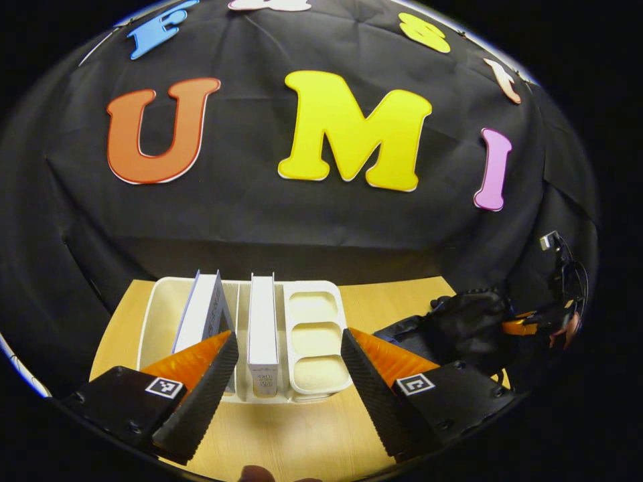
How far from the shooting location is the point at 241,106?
299mm

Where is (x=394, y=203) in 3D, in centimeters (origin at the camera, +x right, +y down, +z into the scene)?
(17.7, -10.2, 48.3)

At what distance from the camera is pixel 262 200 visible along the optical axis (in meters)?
0.418

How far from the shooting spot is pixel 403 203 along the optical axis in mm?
490

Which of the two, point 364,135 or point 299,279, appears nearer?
point 364,135

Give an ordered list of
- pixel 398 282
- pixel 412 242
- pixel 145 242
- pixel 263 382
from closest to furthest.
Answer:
pixel 263 382
pixel 145 242
pixel 412 242
pixel 398 282

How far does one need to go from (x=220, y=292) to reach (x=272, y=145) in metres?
0.309

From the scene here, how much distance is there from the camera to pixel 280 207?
0.436 meters

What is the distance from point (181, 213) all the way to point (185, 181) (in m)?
0.083

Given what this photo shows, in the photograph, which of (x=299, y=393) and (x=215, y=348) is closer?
(x=215, y=348)

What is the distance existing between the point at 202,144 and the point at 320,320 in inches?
16.52

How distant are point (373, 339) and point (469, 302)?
377mm

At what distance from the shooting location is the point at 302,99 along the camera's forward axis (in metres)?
0.312

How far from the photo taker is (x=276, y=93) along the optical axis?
0.983 feet

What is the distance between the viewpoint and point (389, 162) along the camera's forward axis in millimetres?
418

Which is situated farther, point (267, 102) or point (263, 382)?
point (267, 102)

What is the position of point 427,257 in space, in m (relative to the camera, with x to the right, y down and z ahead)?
(0.341, 0.057, 0.616)

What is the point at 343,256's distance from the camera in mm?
544

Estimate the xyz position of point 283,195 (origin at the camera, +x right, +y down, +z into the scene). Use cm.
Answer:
(-7.6, -10.8, 42.2)

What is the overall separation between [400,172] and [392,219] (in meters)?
0.136

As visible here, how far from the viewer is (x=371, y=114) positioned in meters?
0.348

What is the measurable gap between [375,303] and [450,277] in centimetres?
37.1

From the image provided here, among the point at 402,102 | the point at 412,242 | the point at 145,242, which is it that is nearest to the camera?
the point at 402,102
